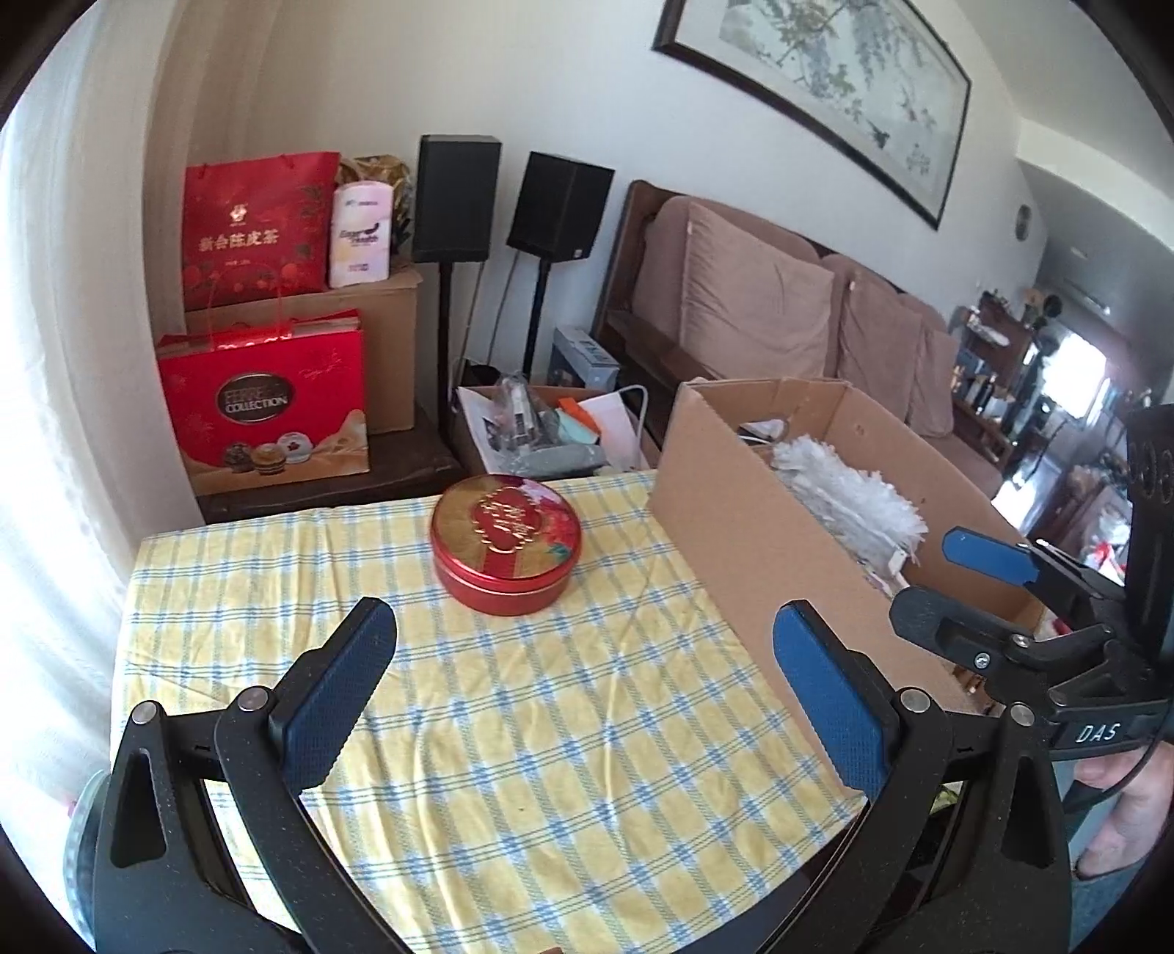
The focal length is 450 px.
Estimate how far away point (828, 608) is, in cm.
24.7
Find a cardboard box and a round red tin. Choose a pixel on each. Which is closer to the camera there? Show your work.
Cardboard box: pixel (385, 306), depth ≈ 59.9 cm
Round red tin: pixel (507, 541), depth ≈ 31.0 cm
Compare the depths: 31.0 < 59.9
Closer: round red tin
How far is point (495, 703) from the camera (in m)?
0.262
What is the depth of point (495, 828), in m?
0.196
